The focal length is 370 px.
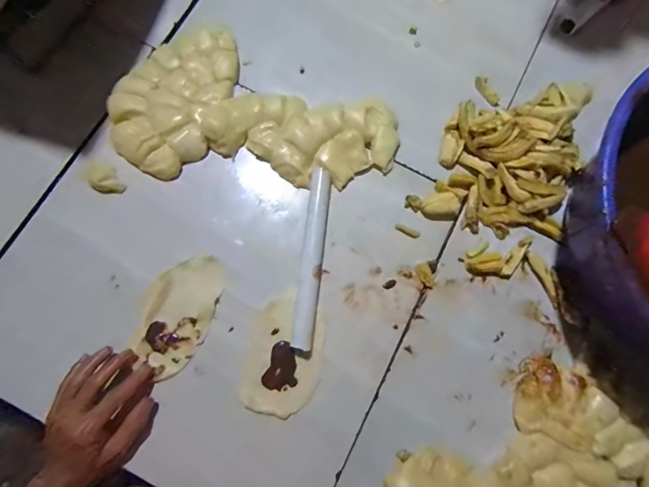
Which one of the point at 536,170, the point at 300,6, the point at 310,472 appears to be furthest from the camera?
the point at 300,6

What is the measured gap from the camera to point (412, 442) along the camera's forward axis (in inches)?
17.43

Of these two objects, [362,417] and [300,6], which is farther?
[300,6]

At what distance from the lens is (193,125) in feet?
1.65

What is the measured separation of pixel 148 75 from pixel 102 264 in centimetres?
28.7

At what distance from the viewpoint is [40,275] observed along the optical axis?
50.5cm

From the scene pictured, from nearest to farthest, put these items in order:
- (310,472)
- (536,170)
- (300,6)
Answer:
(310,472) < (536,170) < (300,6)

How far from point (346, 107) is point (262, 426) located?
0.42 metres

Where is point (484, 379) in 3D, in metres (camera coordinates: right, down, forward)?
(0.204, 0.173, 0.469)

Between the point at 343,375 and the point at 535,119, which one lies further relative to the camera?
the point at 535,119

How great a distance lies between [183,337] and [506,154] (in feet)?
1.59

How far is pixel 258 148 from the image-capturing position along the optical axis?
501 millimetres

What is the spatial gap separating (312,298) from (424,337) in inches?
6.03

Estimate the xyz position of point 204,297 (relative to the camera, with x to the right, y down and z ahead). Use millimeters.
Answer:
(-153, 69, 468)

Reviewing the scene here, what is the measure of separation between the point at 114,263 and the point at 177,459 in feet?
1.02

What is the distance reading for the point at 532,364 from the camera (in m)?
0.46

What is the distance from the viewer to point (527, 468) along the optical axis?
1.410ft

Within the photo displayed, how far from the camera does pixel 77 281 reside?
1.797 ft

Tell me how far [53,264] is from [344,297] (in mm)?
405

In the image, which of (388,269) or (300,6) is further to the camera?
(300,6)

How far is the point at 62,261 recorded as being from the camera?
0.52 meters

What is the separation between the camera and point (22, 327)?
515mm

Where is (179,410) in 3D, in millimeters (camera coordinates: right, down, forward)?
(-169, 195, 432)
